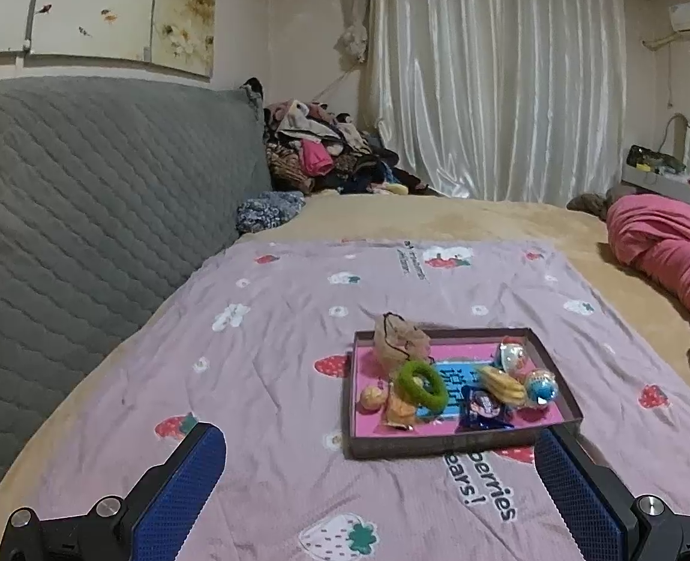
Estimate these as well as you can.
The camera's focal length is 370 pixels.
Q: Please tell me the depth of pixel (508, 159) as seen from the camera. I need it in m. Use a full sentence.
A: From the lens, pixel (508, 159) is about 2.53 m away.
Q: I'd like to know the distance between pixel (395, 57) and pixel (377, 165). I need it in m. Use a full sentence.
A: Taking depth into account, pixel (395, 57) and pixel (377, 165) are 1.02 m apart.
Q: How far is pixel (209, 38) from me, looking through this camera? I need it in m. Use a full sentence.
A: Relative to the camera, pixel (209, 38) sits at a depth of 1.48 m.
